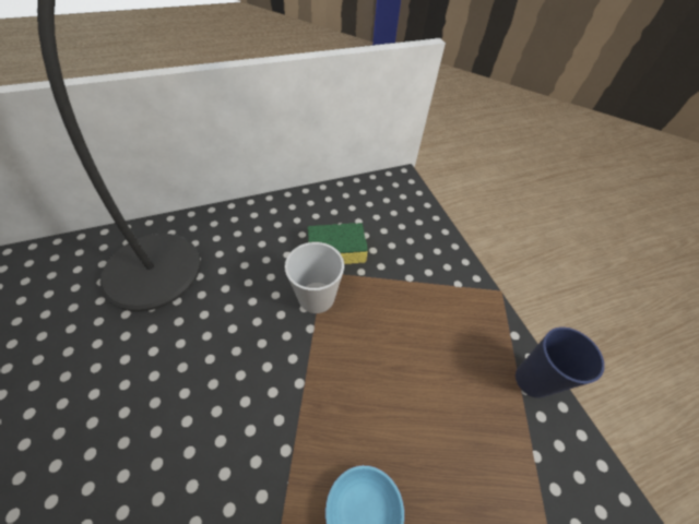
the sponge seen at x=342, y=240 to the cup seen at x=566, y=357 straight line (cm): 41
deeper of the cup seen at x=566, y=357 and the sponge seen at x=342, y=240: sponge
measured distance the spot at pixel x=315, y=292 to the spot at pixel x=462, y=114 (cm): 258
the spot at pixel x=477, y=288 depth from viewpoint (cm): 65
